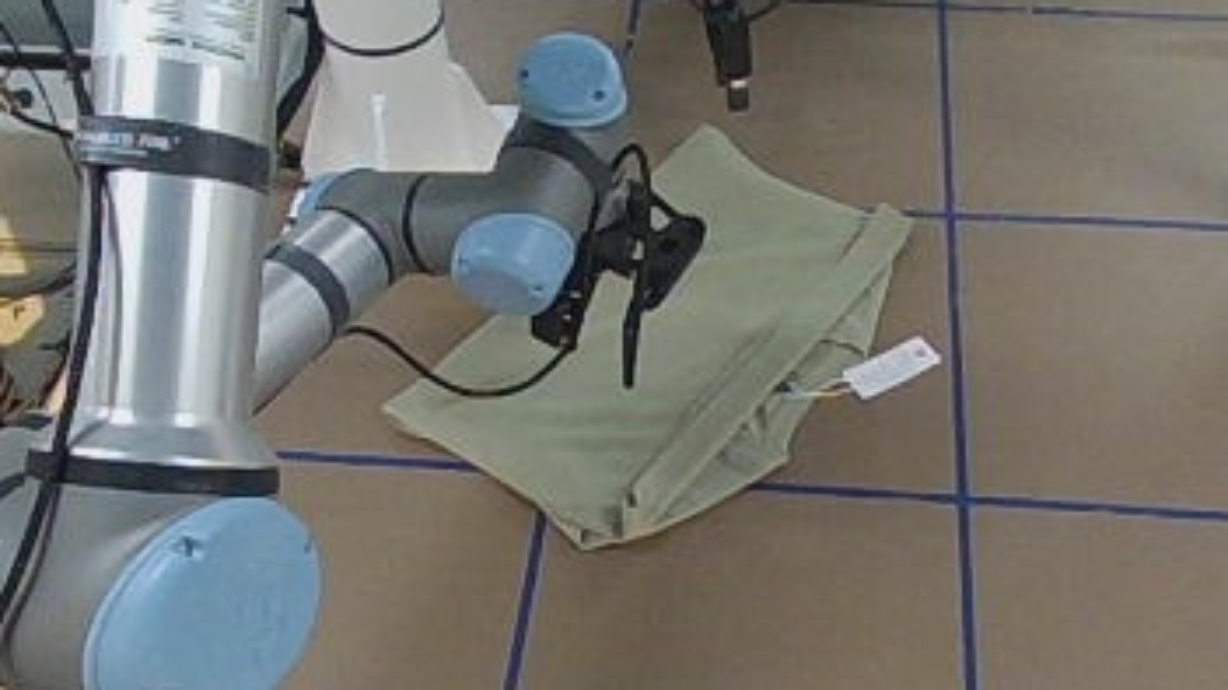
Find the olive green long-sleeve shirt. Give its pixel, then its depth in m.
(781, 302), 1.363 m
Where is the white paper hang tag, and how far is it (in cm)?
(893, 366), 132.9 cm
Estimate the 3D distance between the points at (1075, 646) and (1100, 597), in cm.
6.0
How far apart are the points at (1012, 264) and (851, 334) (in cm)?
21.6
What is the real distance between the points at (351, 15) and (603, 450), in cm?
47.9
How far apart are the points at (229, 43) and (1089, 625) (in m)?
0.846
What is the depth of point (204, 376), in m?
0.617
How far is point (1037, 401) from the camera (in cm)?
130.5
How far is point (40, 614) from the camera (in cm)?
60.2
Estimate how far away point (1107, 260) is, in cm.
142.1
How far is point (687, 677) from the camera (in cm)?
112.2
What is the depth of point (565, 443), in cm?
125.7
